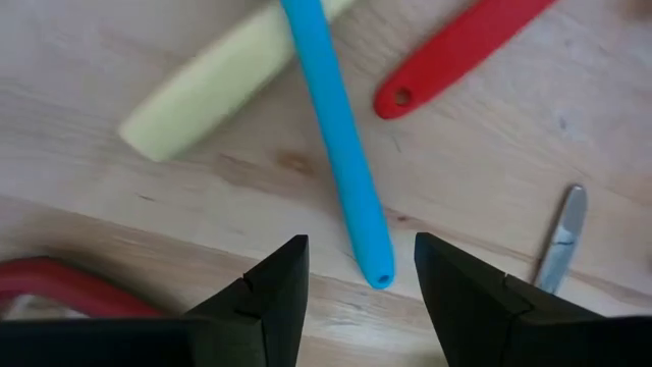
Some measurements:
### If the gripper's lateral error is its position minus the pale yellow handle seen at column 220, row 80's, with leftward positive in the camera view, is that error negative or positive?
Negative.

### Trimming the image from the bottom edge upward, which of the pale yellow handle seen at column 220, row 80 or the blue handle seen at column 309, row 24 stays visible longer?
The blue handle.

